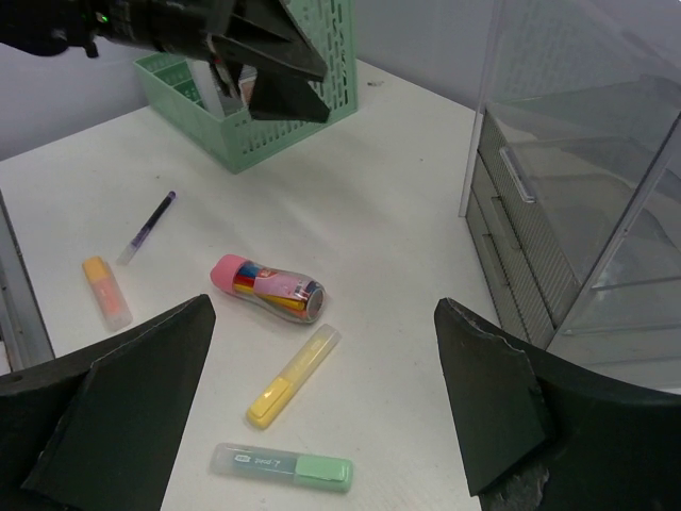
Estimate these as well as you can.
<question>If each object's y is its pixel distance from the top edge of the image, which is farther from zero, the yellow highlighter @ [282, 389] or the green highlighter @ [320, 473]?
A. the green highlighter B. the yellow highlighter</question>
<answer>A</answer>
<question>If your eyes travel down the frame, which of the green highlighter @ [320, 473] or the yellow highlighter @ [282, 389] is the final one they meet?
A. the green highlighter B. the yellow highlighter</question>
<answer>A</answer>
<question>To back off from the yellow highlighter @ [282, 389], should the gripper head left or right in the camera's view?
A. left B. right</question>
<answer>B</answer>
